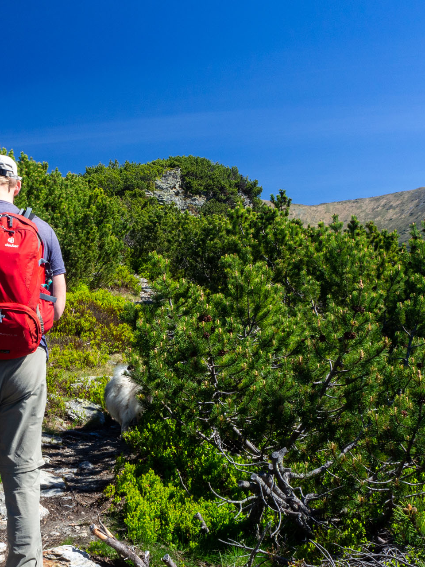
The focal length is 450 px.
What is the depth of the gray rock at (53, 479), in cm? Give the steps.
Edges: (39, 481), (64, 481)
Physical span ≈ 25.2 cm
Span in the image = 64 − 39 = 25 px
Distance from the camera = focal length × physical span / span in the image = 450 × 25.2 / 25 = 453.6 cm
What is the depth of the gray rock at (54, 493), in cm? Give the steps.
Edges: (40, 493), (65, 492)
Physical span ≈ 24.6 cm
Span in the image = √((65 − 40)² + (493 − 492)²) = 25 px
Distance from the camera = focal length × physical span / span in the image = 450 × 24.6 / 25 = 442.8 cm
